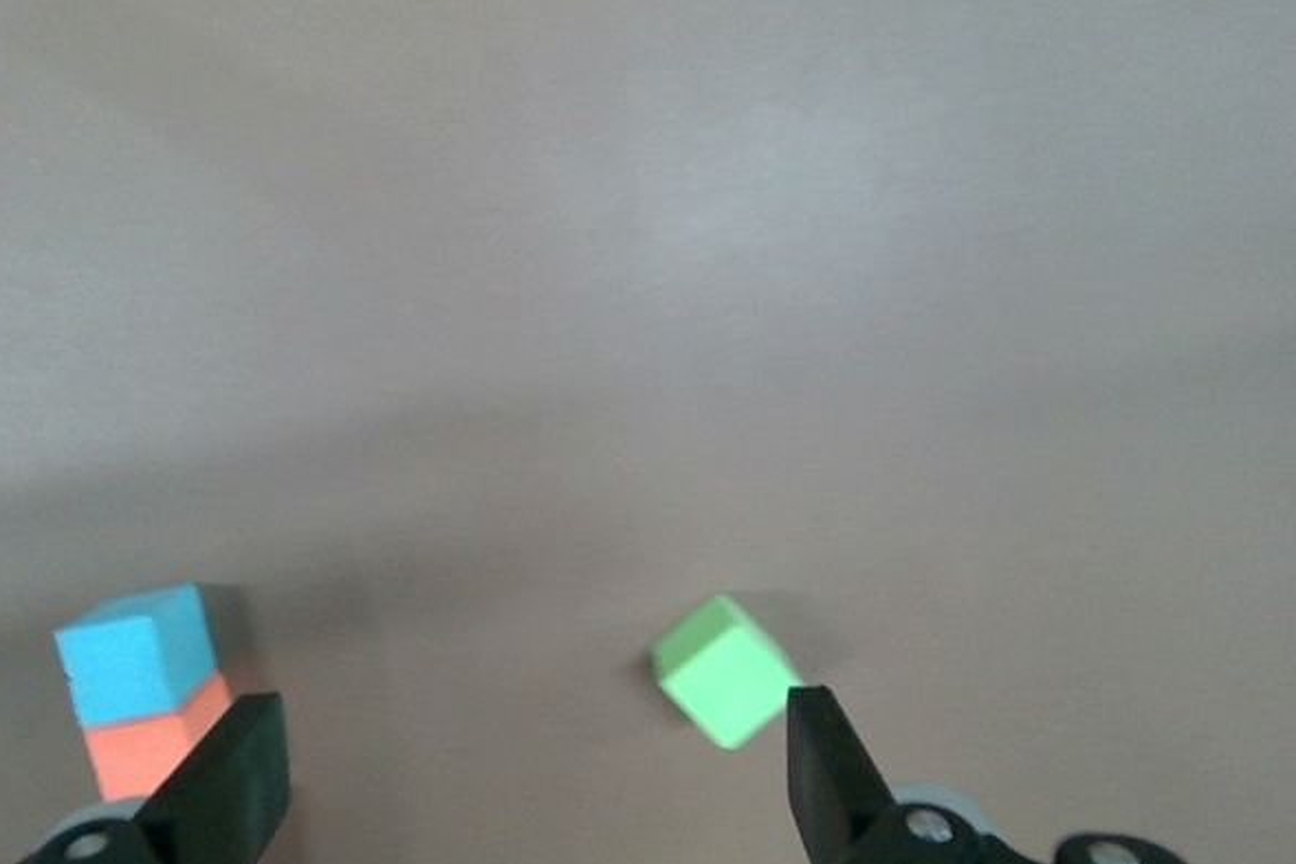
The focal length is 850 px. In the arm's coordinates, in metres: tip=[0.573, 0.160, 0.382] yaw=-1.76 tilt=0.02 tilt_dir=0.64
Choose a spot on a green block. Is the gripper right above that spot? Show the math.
Green block: pixel (720, 667)
Going straight down, the gripper lands at: (582, 420)
Offset right in the image ≈ 0.080 m
Offset up in the image ≈ -0.140 m
Image right, in the arm's axes = (cos(yaw), sin(yaw)) = (cos(-1.76), sin(-1.76)) = (-0.188, -0.982)
Image up, in the arm's axes = (-sin(yaw), cos(yaw)) = (0.982, -0.188)
Move = offset right × image right + offset up × image up = 0.080 × (-0.188, -0.982) + (-0.140) × (0.982, -0.188) = (-0.153, -0.052) m
Target = tip + move = (0.573, 0.160) + (-0.153, -0.052) = (0.420, 0.108) m
Distance to move = √((-0.153)² + (-0.052)²) = 0.162 m
Lined up (within 0.02 m)? 0.162 ≥ 0.02, so no
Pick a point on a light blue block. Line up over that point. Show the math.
Light blue block: pixel (139, 651)
Going straight down, the gripper lands at: (582, 420)
Offset right in the image ≈ -0.260 m
Offset up in the image ≈ -0.123 m
Image right, in the arm's axes = (cos(yaw), sin(yaw)) = (cos(-1.76), sin(-1.76)) = (-0.188, -0.982)
Image up, in the arm's axes = (-sin(yaw), cos(yaw)) = (0.982, -0.188)
Move = offset right × image right + offset up × image up = -0.260 × (-0.188, -0.982) + (-0.123) × (0.982, -0.188) = (-0.072, 0.278) m
Target = tip + move = (0.573, 0.160) + (-0.072, 0.278) = (0.501, 0.438) m
Distance to move = √((-0.072)² + 0.278²) = 0.287 m
Lined up to begin with (within 0.02 m)? 0.287 ≥ 0.02, so no
